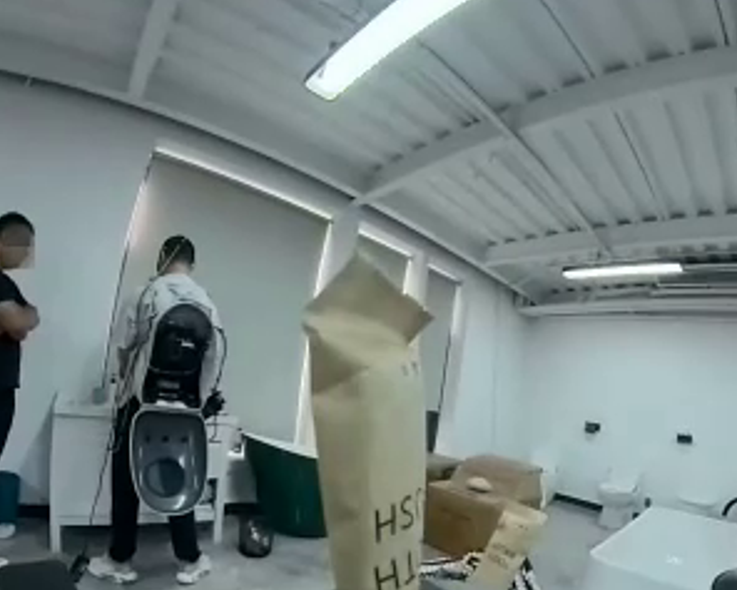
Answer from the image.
[request] Need depth of the spot at pixel [481, 441] from the camera.
Options: 4.53 meters | 7.71 meters
[reply] 4.53 meters
[request] Could you tell me how far apart the spot at pixel [666, 95] and the spot at pixel [481, 441] really are?
Options: 4.19 meters | 1.94 meters
[reply] 4.19 meters
[request] What depth does the camera see the spot at pixel [280, 489] at?
Options: 1.27 meters | 2.21 meters
[reply] 2.21 meters
